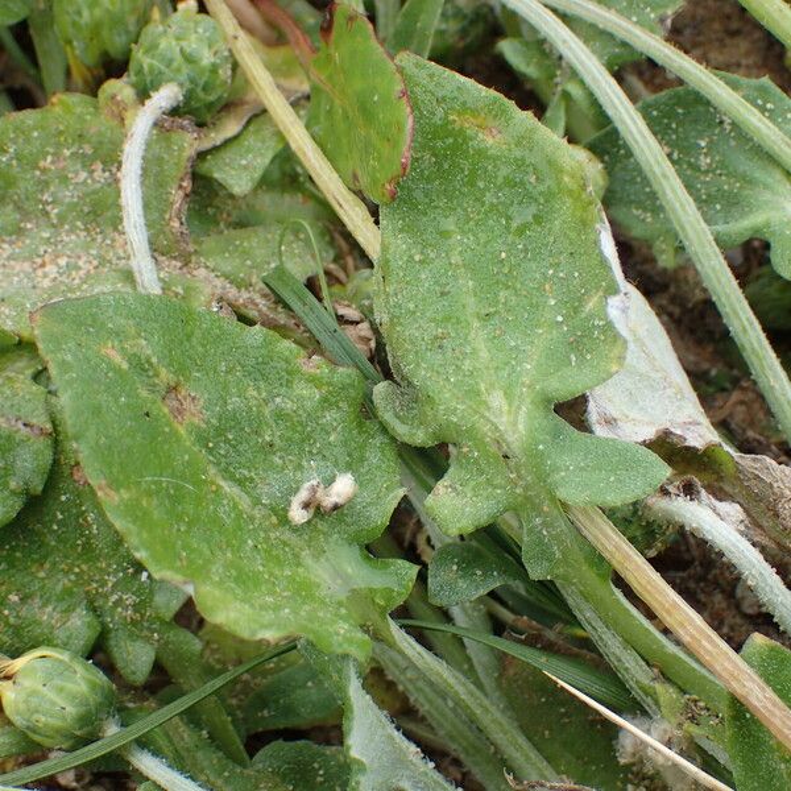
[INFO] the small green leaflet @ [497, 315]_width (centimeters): 2.5
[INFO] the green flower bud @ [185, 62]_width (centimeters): 1.1
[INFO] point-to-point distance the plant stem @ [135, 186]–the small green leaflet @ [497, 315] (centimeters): 4.6
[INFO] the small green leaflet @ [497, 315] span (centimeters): 5.3
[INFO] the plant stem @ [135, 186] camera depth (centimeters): 19.5
